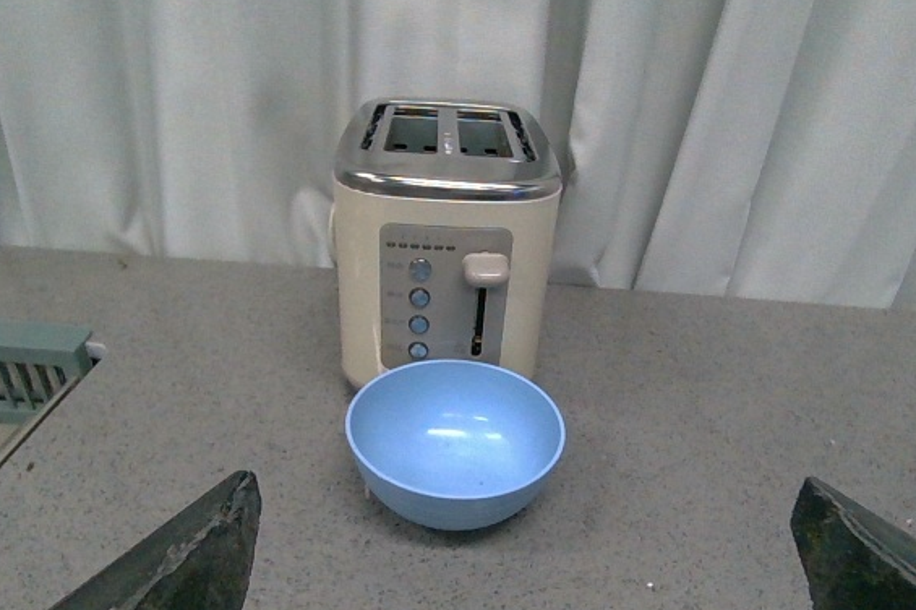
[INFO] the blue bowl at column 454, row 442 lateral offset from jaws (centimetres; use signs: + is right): -1.4
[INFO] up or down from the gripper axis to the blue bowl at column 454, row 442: down
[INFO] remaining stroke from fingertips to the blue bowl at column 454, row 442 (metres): 0.299
